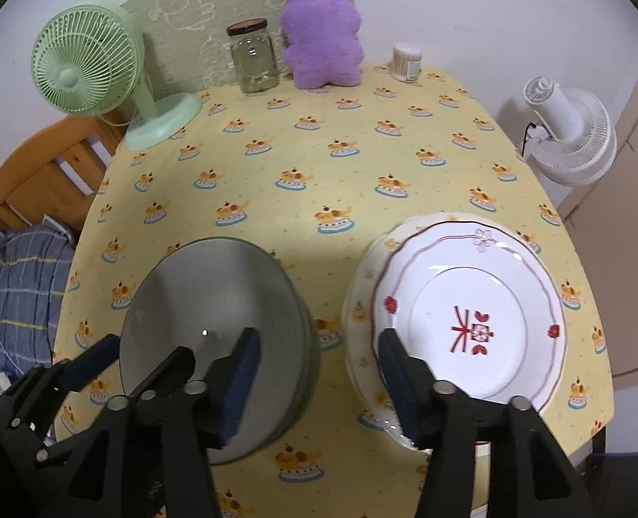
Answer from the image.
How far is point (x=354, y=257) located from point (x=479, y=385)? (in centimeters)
16.2 cm

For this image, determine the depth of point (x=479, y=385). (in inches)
It's roughly 6.7 in from the lens.

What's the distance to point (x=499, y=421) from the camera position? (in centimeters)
About 5.8 cm from the camera.

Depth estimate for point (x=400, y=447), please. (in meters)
Approximately 0.175 m.

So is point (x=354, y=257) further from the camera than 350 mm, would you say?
No

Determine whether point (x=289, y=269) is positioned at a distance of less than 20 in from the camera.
Yes

